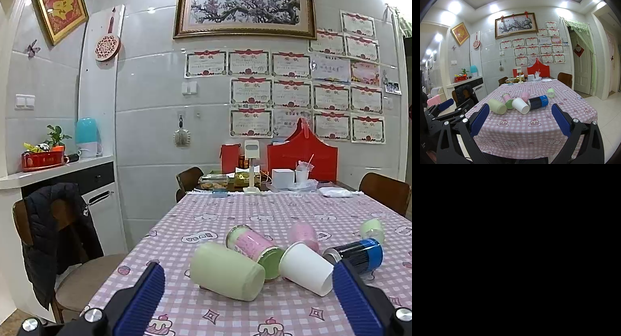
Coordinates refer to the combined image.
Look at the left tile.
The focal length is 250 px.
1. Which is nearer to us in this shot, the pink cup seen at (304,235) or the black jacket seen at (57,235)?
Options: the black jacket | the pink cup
the pink cup
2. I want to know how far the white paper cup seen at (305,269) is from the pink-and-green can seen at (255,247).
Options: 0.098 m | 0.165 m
0.098 m
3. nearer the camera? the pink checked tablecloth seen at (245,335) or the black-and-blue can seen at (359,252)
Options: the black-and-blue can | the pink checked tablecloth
the pink checked tablecloth
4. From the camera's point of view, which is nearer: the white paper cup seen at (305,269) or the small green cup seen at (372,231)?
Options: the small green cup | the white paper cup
the white paper cup
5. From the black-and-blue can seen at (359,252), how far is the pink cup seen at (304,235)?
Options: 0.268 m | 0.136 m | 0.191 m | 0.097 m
0.136 m
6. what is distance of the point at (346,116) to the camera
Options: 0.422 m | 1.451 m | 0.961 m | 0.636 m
1.451 m
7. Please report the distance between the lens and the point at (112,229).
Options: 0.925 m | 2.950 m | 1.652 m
1.652 m
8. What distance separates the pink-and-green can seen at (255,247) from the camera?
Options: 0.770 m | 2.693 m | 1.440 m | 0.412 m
0.412 m
